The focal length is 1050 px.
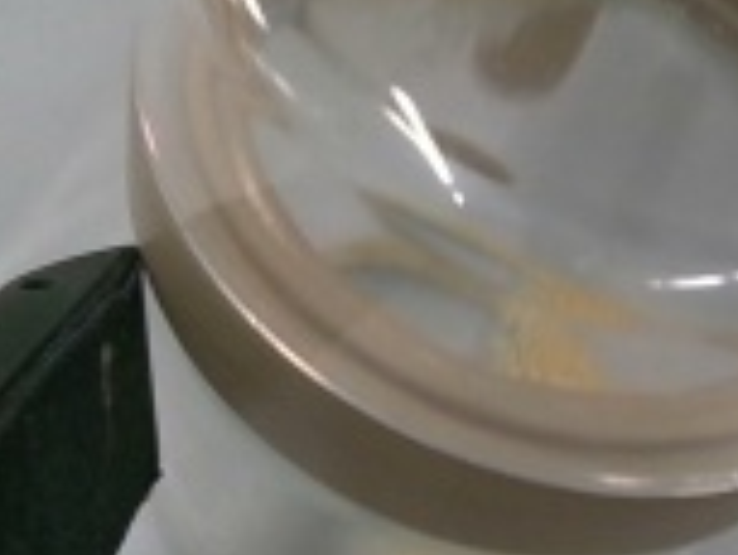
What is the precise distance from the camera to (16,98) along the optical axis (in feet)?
0.66

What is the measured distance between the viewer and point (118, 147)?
0.20m

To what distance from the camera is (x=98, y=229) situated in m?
0.19

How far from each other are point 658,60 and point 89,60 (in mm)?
138

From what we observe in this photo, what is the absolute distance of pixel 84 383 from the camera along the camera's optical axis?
8.6cm

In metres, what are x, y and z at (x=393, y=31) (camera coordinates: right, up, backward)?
(0.002, 0.023, -0.100)

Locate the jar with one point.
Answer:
(441, 533)

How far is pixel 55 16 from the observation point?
212 millimetres

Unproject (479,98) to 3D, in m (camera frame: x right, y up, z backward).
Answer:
(0.011, 0.017, -0.099)

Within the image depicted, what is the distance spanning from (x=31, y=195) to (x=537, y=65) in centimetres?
11.8

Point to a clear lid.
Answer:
(586,127)

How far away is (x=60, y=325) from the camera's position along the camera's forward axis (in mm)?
86

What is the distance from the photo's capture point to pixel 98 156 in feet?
0.65

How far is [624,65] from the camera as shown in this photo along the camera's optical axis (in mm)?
99
